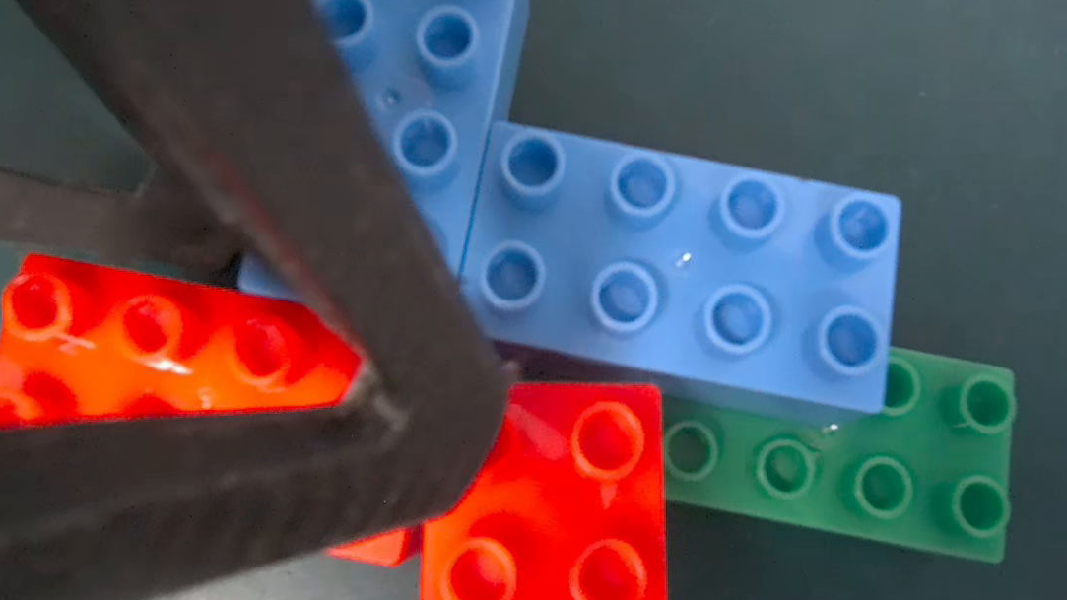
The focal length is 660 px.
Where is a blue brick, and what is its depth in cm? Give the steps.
Pixel: (701, 277)
Edges: (469, 236), (890, 317)
Size in the image = sqrt((890 - 469)**2 + (317 - 236)**2) = 429 px
Real size ~ 6.6 cm
Distance = focal length * real size / size in the image = 660 * 6.6 / 429 = 10.2 cm
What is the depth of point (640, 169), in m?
0.108
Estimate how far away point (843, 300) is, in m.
0.103
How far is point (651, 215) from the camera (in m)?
0.103
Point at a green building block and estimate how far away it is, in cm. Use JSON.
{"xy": [899, 478], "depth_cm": 11.5}
